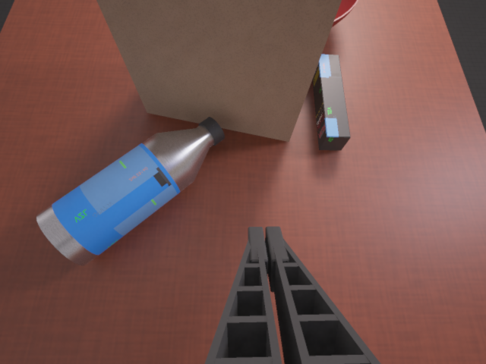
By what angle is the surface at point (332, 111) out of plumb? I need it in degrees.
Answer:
~90°
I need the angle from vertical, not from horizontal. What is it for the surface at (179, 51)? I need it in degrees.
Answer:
~0°
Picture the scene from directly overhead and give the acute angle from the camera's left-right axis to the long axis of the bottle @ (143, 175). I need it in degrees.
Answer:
~42°
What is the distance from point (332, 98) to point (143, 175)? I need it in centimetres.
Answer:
~23.6 cm
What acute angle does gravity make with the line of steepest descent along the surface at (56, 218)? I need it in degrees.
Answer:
~82°
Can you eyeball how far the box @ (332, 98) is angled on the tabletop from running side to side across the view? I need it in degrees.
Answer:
~89°
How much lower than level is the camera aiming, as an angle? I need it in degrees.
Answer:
~68°
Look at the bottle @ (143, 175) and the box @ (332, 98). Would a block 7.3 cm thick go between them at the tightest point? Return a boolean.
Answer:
true
